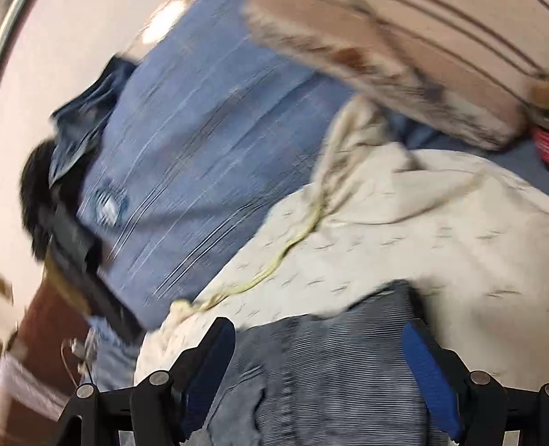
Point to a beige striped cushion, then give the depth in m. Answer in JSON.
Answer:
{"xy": [402, 25], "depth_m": 0.177}

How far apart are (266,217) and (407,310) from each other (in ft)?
1.08

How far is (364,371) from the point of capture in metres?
0.16

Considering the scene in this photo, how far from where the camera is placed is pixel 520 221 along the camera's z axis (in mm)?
148

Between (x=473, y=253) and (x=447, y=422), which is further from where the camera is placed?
(x=473, y=253)

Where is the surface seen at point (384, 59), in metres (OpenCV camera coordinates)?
(0.089, -0.145, 0.202)

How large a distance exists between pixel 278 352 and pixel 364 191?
0.21 meters

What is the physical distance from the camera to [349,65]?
22.5 cm

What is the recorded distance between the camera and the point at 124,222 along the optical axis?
1.888ft

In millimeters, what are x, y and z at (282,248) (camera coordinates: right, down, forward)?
(11, 38, 416)

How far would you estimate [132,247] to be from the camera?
1.981 ft

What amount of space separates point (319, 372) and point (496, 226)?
0.18 m

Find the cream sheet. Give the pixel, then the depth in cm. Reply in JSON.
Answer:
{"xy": [516, 262], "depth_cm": 14.3}

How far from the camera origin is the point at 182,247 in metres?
0.56

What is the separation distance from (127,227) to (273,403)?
0.52 m

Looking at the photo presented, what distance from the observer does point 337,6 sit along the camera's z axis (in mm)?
189

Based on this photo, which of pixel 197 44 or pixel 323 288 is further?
pixel 197 44

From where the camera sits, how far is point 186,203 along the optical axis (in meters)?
0.51

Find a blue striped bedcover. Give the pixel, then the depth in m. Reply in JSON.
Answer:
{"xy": [201, 153], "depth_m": 0.466}

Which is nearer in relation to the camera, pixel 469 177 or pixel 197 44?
pixel 469 177
